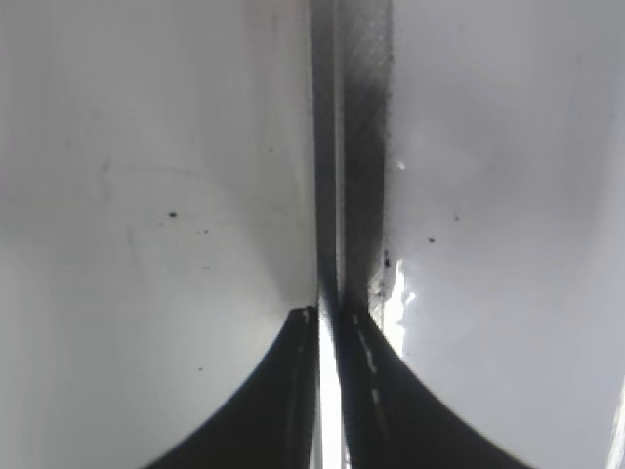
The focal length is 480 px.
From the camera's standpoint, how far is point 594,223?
124 millimetres

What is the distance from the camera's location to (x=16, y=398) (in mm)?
147

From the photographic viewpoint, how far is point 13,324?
13.8 centimetres

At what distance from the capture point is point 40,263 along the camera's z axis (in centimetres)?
13.1

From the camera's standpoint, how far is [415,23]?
4.13 inches

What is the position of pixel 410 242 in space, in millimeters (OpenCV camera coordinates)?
(25, 6, 124)

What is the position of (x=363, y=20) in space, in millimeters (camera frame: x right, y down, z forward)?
(11, -43, 105)

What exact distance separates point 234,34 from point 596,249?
105 mm

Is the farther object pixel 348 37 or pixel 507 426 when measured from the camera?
pixel 507 426

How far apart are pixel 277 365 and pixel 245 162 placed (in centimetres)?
5.1

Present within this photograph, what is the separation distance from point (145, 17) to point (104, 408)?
115 mm

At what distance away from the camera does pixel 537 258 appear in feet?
0.415

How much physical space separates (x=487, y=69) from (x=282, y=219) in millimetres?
60

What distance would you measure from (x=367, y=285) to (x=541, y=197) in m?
0.049

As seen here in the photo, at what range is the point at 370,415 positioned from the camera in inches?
2.89

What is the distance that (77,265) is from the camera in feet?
0.430

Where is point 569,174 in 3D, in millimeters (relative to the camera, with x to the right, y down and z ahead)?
(63, -11, 118)

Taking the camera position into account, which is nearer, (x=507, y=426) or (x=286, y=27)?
(x=286, y=27)

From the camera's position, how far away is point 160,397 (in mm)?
147

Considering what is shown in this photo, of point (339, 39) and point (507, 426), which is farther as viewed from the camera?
point (507, 426)

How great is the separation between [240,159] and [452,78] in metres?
0.053
